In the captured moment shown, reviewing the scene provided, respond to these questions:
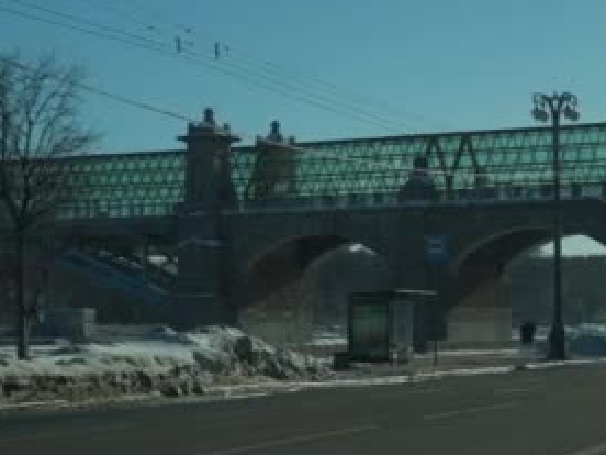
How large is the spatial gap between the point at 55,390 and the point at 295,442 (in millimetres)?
10060

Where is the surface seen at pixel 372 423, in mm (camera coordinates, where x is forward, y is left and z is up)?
(19238, -1010, -2864)

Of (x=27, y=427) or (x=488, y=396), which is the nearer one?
(x=27, y=427)

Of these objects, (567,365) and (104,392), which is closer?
(104,392)

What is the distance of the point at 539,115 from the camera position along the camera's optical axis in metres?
52.4

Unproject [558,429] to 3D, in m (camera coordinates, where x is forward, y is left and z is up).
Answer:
(17.86, -3.44, -2.72)

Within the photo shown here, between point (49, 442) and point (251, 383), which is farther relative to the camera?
point (251, 383)

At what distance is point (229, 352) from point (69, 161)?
7.20 m

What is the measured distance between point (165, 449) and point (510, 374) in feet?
87.3

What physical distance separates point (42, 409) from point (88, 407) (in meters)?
1.16

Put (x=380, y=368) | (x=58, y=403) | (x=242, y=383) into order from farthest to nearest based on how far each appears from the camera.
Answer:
(x=380, y=368)
(x=242, y=383)
(x=58, y=403)

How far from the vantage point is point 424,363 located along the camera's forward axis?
47.5 metres

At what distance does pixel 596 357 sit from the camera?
57.4 m

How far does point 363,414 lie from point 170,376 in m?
8.10

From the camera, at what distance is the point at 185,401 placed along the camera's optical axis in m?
26.5

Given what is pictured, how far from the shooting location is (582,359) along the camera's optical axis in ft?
177

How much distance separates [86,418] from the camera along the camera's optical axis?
68.9 ft

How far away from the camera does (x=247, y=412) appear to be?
881 inches

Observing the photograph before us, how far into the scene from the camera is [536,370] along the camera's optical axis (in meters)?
43.9

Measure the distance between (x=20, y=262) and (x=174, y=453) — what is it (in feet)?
59.0

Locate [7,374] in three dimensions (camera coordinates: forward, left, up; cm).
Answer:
(2415, 552, -275)

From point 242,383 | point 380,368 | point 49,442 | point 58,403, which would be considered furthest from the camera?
point 380,368

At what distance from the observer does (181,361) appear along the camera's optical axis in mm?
29456
